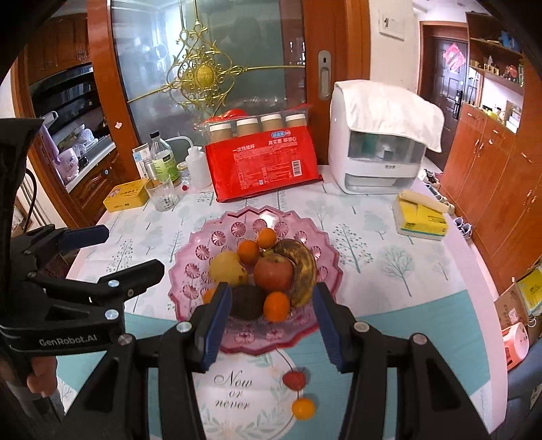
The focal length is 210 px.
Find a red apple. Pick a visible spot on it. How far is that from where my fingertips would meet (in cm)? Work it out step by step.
Where the fingertips would meet: pixel (273, 289), depth: about 12.9 cm
Red apple: pixel (272, 273), depth: about 31.6 cm
Forward = object depth - fingertip depth = 31.6 - 12.9 = 18.7 cm
Right of the fingertips: about 0.1 cm
Down from the fingertips: about 2.6 cm
Distance = sqrt(forward^2 + right^2 + down^2) = sqrt(18.7^2 + 0.1^2 + 2.6^2) = 18.9 cm
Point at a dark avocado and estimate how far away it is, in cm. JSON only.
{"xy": [247, 301], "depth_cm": 27.6}
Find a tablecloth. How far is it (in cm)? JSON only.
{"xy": [372, 257], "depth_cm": 38.5}
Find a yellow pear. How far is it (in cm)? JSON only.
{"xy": [226, 268], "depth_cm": 31.5}
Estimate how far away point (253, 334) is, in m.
0.265
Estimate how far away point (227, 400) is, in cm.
22.5
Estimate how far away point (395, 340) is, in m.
0.068
